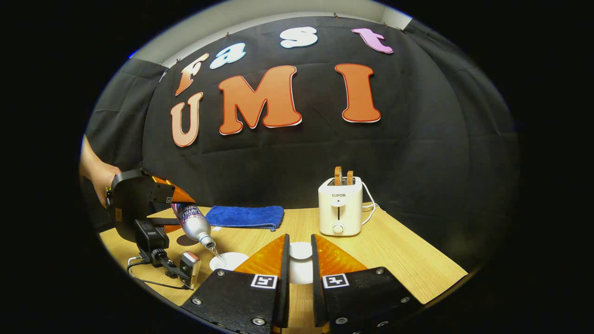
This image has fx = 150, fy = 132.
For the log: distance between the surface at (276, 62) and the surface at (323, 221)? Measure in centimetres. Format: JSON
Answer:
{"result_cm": 71.6}
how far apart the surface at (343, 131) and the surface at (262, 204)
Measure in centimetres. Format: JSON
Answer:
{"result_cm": 48.8}
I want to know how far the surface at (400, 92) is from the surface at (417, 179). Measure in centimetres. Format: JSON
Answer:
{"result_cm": 43.6}
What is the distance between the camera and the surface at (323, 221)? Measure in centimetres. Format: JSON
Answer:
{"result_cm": 38.9}
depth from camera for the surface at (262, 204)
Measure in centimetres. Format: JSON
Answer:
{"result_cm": 63.9}
